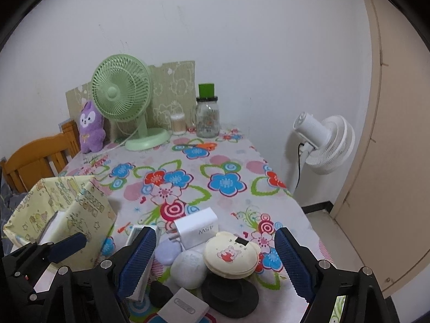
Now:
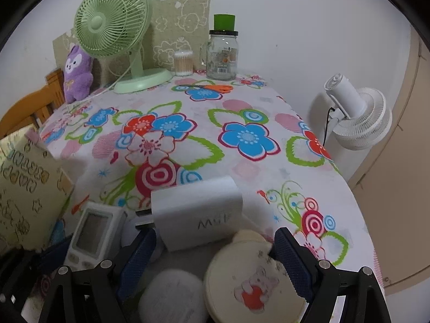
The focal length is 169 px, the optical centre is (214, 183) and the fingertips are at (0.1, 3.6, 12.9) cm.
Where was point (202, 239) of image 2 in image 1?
[201, 240]
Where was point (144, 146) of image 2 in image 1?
[162, 192]
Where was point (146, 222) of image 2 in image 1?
[174, 236]
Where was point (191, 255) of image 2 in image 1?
[196, 247]
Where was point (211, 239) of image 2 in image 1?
[206, 236]
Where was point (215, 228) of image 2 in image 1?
[207, 233]
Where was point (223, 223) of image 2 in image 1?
[210, 229]
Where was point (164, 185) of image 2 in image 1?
[178, 214]
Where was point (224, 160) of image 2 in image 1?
[211, 198]
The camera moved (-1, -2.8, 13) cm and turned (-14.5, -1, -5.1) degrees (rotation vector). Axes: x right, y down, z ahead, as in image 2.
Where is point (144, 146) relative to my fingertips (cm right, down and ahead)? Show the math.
In image 1: (162, 192)
Lens distortion: too large to triangulate
Depth ≈ 20.0 cm
Right of the camera ≈ -9.1 cm
Down from the camera ≈ -4.9 cm
From the fingertips = (right, down, depth) - fingertips = (-9.1, -4.9, 20.0) - (0.1, 3.6, 12.9) = (-9.2, -8.5, 7.1) cm
Is that point where the fingertips would close? no
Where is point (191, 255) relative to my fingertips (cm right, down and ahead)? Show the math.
In image 1: (196, 247)
Lens distortion: small
Corrected for the turn = (196, 247) rotated by (14.5, 1, 5.1) degrees = (197, 200)
Disparity in y = 200 - 255 = -55 px
Pixels from centre = 200 - 183 = 17 px
Depth = (focal length × move down - pixels from centre × move ahead) / disparity = (169 × (-2.8) - 17 × 13) / (-55) = (-473.2 - 221) / (-55) = -694.2 / (-55) = 12.6 cm
Right of the camera ≈ -1.8 cm
Down from the camera ≈ 5.7 cm
From the fingertips = (right, down, depth) - fingertips = (-1.8, 5.7, 12.6) - (0.1, 3.6, 12.9) = (-1.9, 2.1, -0.3) cm
Is that point where the fingertips would close? no
